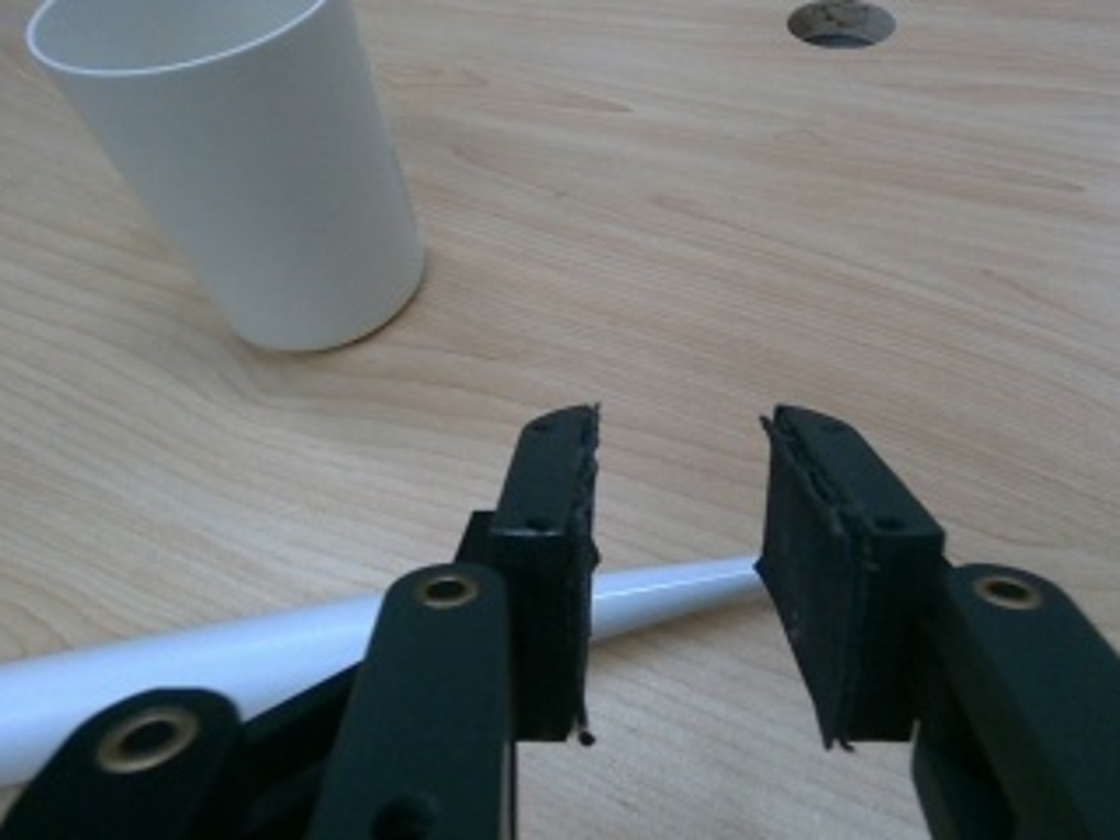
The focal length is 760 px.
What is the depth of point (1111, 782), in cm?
5.0
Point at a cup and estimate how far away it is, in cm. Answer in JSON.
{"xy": [218, 92], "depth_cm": 17.0}
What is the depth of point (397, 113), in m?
0.332
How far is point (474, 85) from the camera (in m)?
0.342
